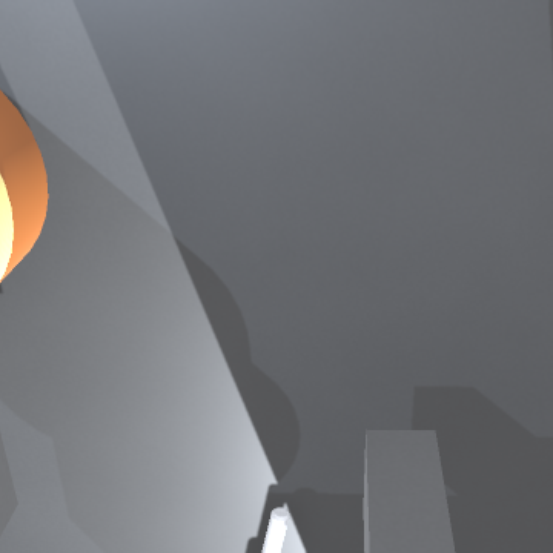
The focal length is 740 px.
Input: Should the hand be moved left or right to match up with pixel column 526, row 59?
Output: For pixel column 526, row 59, it's right.
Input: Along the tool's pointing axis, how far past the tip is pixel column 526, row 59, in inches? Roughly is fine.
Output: About 1 inch.
